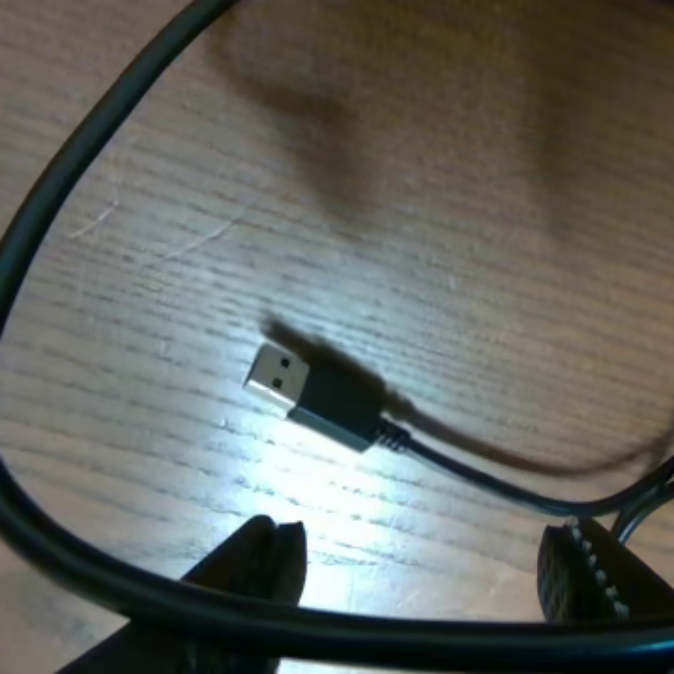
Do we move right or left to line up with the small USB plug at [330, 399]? Left
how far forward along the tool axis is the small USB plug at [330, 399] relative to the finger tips Roughly 5.3 centimetres
